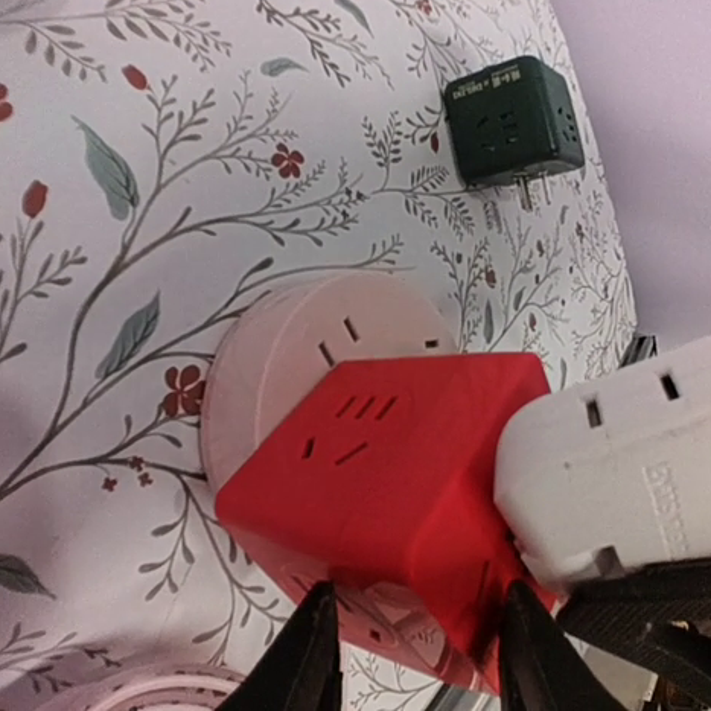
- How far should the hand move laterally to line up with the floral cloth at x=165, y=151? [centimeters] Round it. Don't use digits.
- Eight centimetres to the left.
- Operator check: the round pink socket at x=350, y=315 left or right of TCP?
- Left.
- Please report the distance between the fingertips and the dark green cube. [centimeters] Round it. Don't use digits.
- Twenty-three centimetres.
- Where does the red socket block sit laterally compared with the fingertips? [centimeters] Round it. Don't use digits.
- One centimetre to the left.
